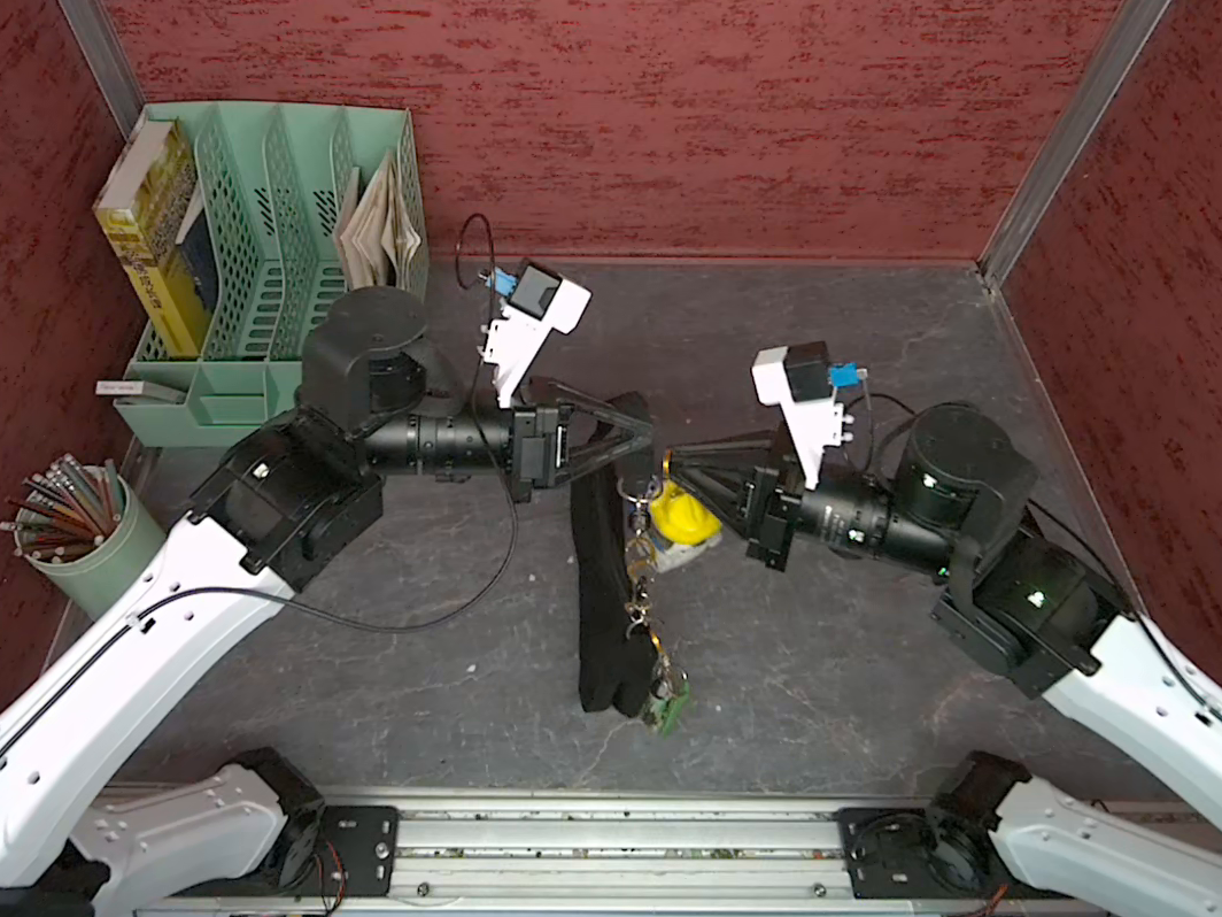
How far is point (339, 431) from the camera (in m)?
0.480
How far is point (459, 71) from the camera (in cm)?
102.0
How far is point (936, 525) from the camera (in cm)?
51.2
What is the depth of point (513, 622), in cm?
89.3
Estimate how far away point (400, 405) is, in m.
0.492
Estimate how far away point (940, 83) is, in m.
1.038
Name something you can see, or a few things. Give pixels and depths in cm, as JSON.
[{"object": "yellow book", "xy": [139, 210], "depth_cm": 92.2}]
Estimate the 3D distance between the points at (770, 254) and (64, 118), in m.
0.947
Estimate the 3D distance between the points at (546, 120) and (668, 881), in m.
0.849
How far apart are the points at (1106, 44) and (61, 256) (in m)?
1.228
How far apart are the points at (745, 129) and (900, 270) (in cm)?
33.9
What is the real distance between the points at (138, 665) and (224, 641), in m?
0.045
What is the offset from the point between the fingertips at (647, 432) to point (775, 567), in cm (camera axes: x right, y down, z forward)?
8.5, 8.9, -1.0
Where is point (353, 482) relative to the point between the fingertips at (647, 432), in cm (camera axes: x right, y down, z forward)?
-18.4, 2.2, -6.6
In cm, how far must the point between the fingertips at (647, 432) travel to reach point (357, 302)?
21.4
